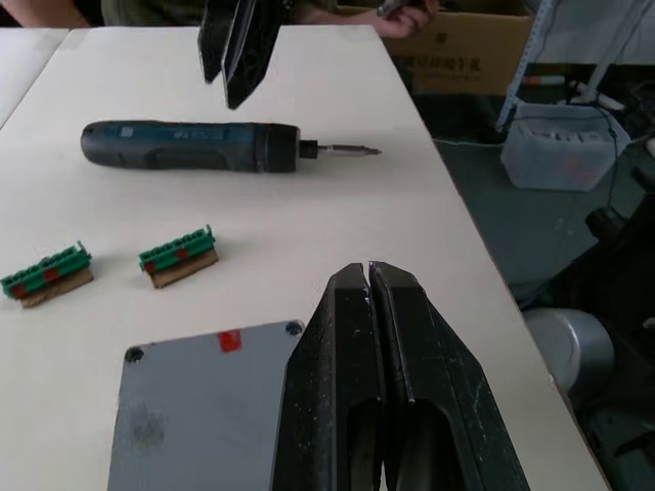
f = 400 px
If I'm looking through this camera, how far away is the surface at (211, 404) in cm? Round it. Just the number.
15
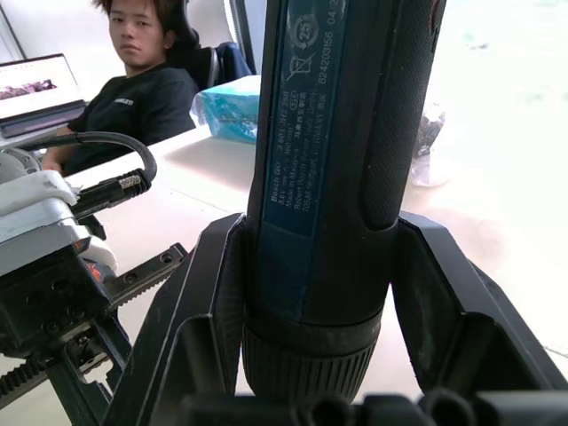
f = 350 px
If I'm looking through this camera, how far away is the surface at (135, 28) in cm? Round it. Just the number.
101
